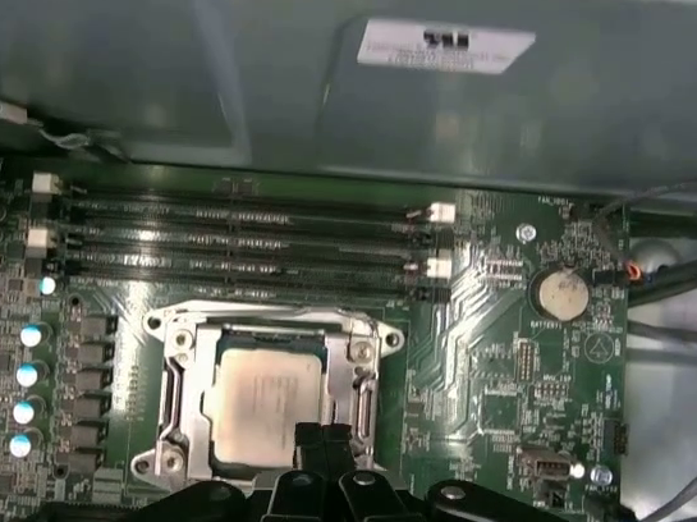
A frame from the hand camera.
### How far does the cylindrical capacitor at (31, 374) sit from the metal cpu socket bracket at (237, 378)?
I get 7.7 cm.

